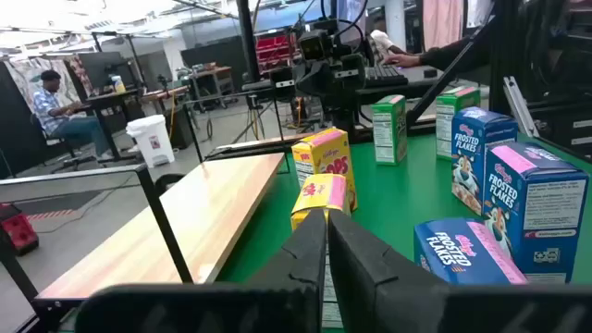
**Question:** If the robot shifts sideways to the camera's left, does it go away from or toward the blue cereal box at pixel 484,129?
**Answer:** away from

**Question:** If the image were cropped to keep only x < width / 2, would the blue cereal box at pixel 484,129 be cut out?
**Answer:** yes

